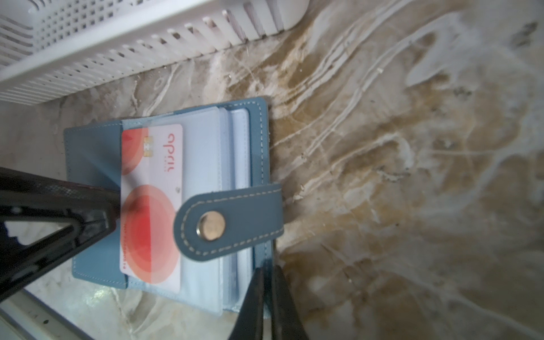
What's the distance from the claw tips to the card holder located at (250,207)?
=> about 43 millimeters
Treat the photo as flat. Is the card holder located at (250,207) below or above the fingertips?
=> above
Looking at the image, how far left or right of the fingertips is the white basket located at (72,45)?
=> left: 88 millimeters
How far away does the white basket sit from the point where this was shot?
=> about 87 millimeters
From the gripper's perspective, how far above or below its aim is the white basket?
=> up: 95 millimeters
